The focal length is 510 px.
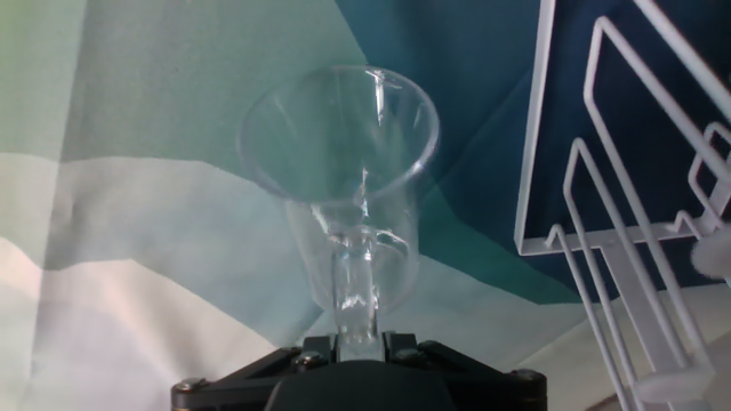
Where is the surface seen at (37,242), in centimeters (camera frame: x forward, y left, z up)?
(34.3, 21.9, -2.8)

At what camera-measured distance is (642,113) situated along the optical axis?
294 millimetres

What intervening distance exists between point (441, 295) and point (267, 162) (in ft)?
0.669

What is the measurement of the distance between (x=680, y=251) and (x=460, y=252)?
6.62 inches

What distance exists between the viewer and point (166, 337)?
43.7 centimetres

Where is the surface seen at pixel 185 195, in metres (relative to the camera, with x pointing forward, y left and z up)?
(0.322, 0.114, 0.003)

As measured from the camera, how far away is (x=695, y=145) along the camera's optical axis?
172 millimetres

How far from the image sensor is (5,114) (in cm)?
27.1

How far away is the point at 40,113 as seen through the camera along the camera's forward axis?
271 millimetres

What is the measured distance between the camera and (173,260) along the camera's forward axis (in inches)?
14.43

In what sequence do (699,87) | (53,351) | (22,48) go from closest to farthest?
(22,48), (699,87), (53,351)

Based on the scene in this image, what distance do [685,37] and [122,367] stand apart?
0.491m

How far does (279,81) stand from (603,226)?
0.246 meters

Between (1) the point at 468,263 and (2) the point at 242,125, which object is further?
(1) the point at 468,263

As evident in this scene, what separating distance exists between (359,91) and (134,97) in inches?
4.61

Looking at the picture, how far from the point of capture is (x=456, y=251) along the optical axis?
379mm

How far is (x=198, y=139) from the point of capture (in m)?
0.291

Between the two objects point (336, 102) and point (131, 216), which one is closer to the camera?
point (336, 102)

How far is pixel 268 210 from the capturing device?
1.102 ft

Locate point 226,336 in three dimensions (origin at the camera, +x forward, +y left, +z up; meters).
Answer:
(0.443, 0.122, -0.116)

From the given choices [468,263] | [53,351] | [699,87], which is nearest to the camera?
[699,87]

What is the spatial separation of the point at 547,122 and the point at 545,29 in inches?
2.35

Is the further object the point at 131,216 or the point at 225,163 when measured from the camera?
the point at 131,216
